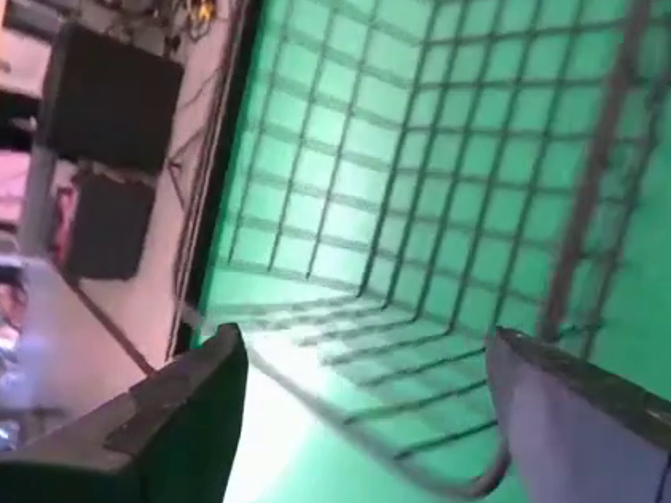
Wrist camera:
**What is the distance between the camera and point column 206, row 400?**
8cm

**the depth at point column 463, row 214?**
31cm

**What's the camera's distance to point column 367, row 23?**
40cm

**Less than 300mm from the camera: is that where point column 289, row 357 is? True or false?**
false

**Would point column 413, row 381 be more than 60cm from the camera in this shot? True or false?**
false

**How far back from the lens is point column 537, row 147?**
28cm

